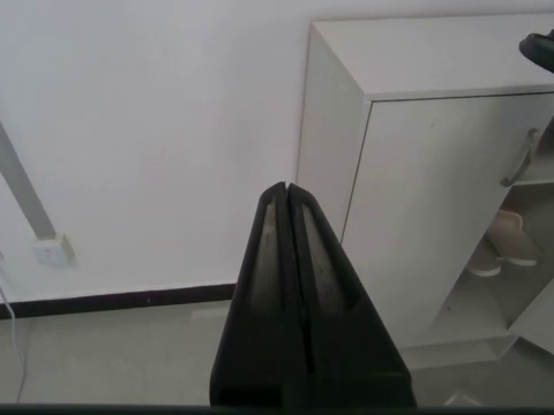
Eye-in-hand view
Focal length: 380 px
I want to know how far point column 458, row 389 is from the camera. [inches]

35.6 inches

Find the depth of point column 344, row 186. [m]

0.483 meters

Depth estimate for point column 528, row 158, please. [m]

0.486 meters

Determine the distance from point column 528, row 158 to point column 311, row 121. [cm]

29.9 centimeters

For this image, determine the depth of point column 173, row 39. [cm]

57.9 centimeters

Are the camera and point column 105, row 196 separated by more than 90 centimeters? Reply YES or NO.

NO

